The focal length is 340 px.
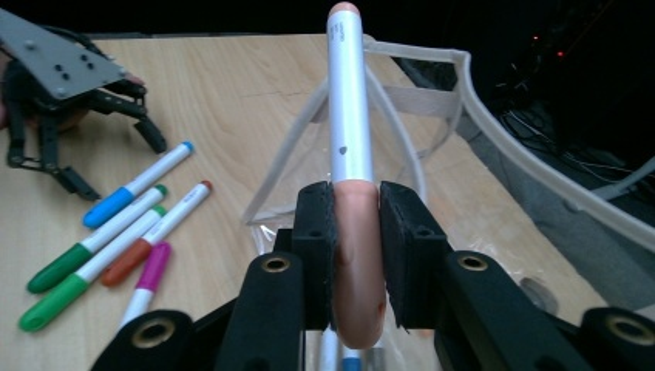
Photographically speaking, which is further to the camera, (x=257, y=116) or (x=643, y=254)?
(x=643, y=254)

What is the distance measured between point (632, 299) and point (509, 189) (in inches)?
23.38

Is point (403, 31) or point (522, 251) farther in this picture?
point (403, 31)

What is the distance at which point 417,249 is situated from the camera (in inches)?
2.98

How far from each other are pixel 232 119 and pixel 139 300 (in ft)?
0.819

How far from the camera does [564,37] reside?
65.99 inches

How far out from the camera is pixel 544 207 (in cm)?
149.5

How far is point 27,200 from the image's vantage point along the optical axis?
0.315m

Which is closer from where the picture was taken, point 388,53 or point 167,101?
point 388,53

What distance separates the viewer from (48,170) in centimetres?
29.4

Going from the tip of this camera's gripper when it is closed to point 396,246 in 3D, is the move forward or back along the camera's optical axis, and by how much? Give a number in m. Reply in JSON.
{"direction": "back", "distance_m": 0.028}

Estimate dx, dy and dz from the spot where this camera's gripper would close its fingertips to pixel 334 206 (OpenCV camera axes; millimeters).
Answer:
(-6, 0, 2)

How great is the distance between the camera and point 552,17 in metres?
1.596

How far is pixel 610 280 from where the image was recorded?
4.320ft

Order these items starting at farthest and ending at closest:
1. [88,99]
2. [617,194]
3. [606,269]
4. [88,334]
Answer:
[617,194] → [606,269] → [88,99] → [88,334]

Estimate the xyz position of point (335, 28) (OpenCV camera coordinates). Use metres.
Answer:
(0.005, -0.081, 0.172)

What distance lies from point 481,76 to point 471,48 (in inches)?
5.70

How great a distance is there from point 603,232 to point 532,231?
1.405m

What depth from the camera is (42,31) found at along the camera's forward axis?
25.2 centimetres

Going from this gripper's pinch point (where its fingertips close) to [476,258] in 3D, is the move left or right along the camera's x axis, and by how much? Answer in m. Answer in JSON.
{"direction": "right", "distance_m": 0.023}

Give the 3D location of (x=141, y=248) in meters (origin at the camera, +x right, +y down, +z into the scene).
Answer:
(-0.166, 0.056, 0.298)

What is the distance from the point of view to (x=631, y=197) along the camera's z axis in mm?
1691

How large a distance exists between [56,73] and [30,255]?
6.18 inches

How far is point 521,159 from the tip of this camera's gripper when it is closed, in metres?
0.145

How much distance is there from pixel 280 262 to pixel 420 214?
0.038 metres

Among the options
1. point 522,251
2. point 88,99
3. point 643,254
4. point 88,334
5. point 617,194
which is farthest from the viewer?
point 617,194

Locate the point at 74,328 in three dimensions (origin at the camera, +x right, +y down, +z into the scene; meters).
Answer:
(-0.199, 0.113, 0.264)
